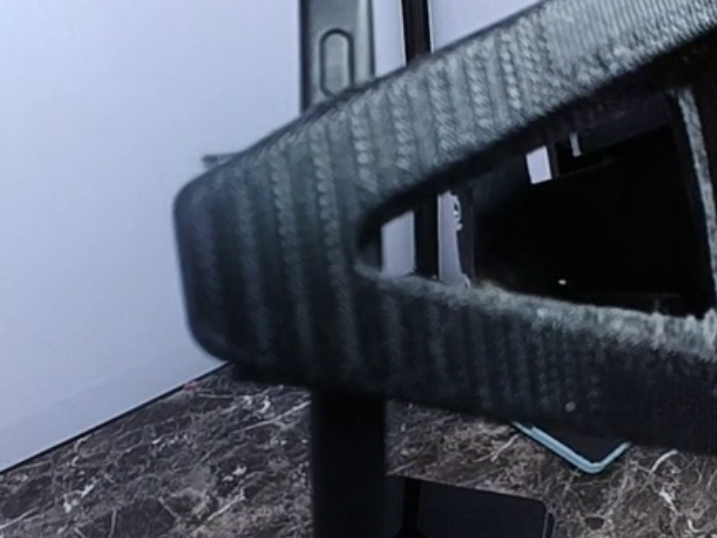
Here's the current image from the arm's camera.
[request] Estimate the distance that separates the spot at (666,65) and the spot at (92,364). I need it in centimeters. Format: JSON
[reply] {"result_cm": 65}
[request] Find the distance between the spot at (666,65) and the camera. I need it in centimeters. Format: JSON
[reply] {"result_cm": 5}
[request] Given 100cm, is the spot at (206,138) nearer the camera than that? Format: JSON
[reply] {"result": true}
